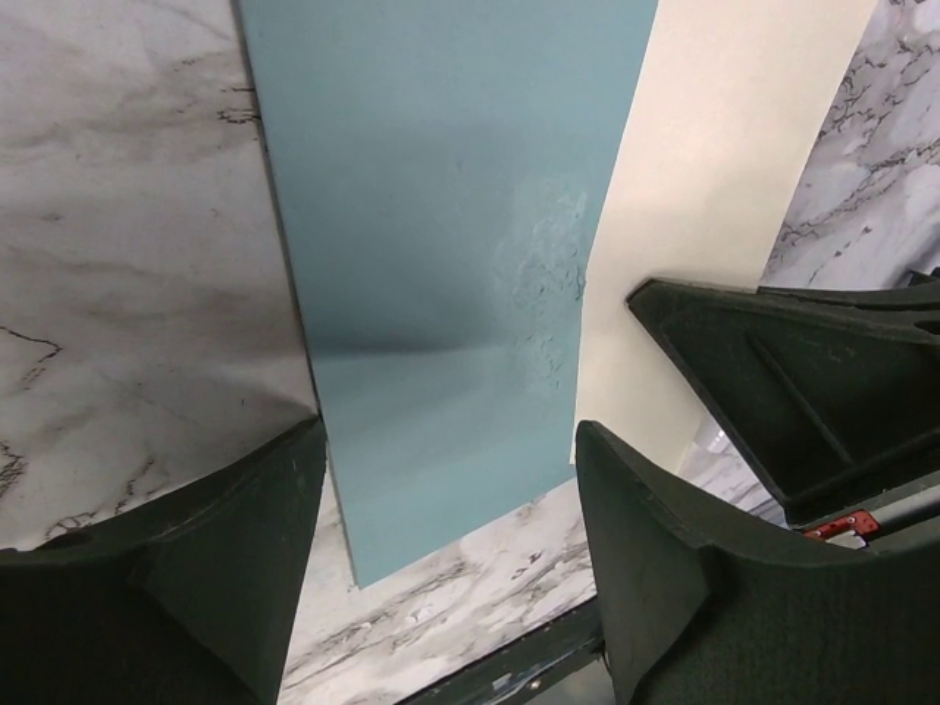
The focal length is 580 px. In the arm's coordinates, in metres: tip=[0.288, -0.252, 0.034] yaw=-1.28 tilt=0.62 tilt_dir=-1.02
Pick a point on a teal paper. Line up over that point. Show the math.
Teal paper: at (445, 132)
Going straight down, the gripper lands at: (411, 388)
Gap right in the picture ≈ 0.013 m
Gap up in the picture ≈ 0.069 m
Picture right, in the arm's axes = (cos(yaw), sin(yaw)) = (cos(-1.28), sin(-1.28)) = (0.287, -0.958)
Picture up, in the arm's axes = (-sin(yaw), cos(yaw)) = (0.958, 0.287)
Move = gap right × picture right + gap up × picture up = 0.013 × (0.287, -0.958) + 0.069 × (0.958, 0.287) = (0.070, 0.007) m
Goal = tip + move = (0.288, -0.252) + (0.070, 0.007) = (0.358, -0.245) m
Length of the move = √(0.070² + 0.007²) = 0.070 m
Lined up already (within 0.02 m)? 0.070 ≥ 0.02, so no
